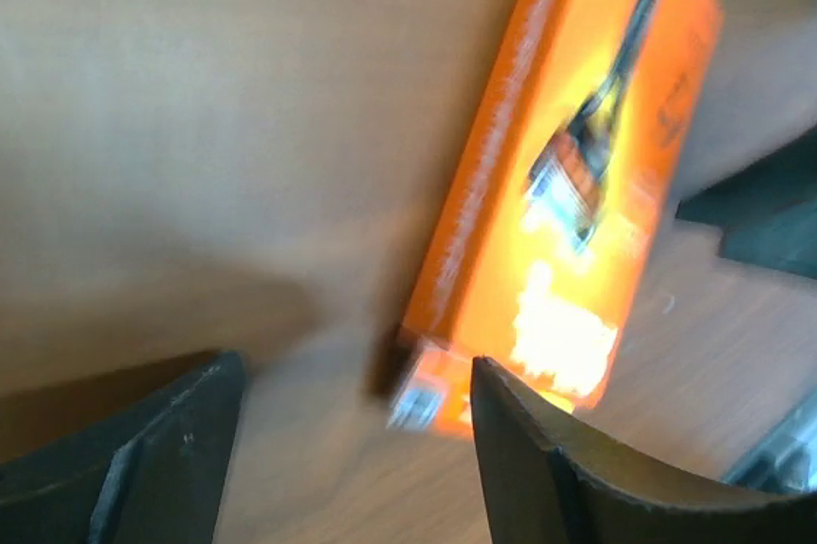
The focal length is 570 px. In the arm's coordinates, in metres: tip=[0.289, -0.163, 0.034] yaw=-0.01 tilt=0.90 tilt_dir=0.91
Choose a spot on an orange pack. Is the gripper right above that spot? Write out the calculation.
Orange pack: pixel (530, 273)
Spot straight below the gripper: (304, 345)
Offset right in the image: about 0.074 m
Offset up in the image: about 0.018 m
Image right, in the arm's axes = (cos(yaw), sin(yaw)) = (cos(-0.01), sin(-0.01)) = (1.000, -0.010)
Image up, in the arm's axes = (-sin(yaw), cos(yaw)) = (0.010, 1.000)
Move = offset right * image right + offset up * image up = 0.074 * (1.000, -0.010) + 0.018 * (0.010, 1.000) = (0.074, 0.017) m
New position = tip + move = (0.289, -0.163) + (0.074, 0.017) = (0.363, -0.146) m
Length of the move = sqrt(0.074^2 + 0.017^2) = 0.076 m
Lined up (within 0.02 m)? 0.076 >= 0.02, so no
